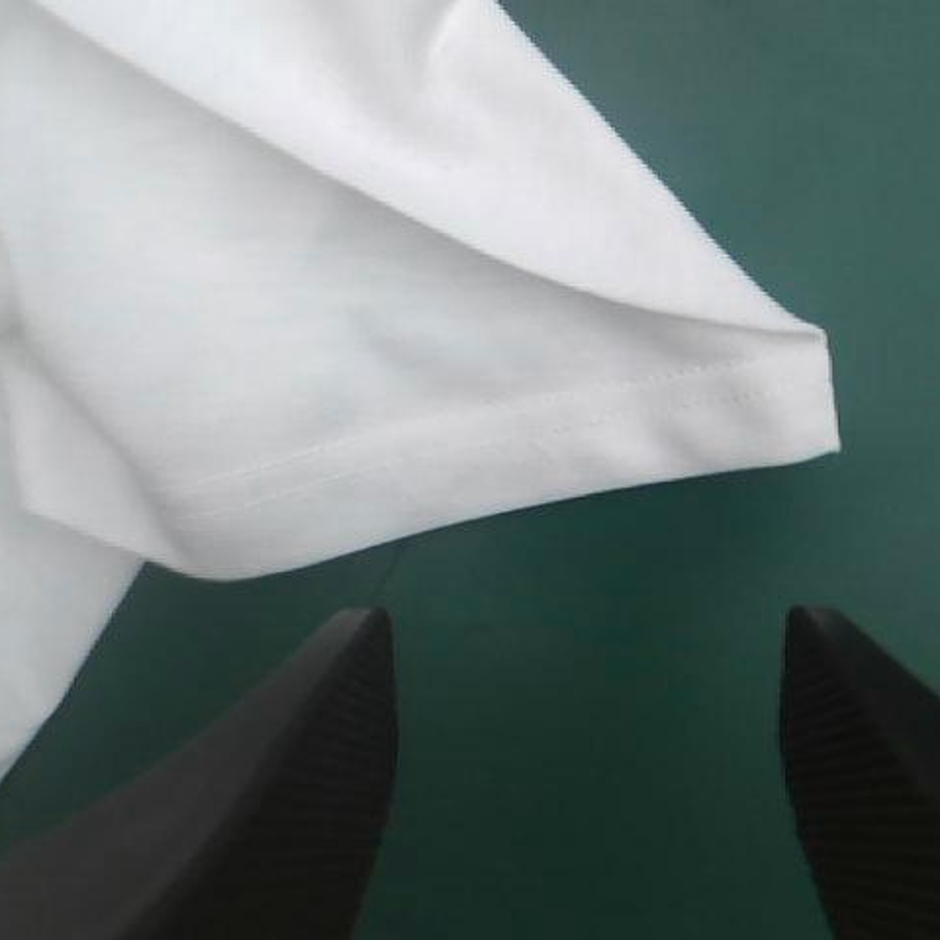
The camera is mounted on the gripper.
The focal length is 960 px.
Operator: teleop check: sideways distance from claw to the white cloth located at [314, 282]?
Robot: Left 50 mm.
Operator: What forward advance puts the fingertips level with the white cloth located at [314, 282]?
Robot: 77 mm.
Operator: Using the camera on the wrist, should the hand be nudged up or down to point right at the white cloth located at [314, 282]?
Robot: Up.
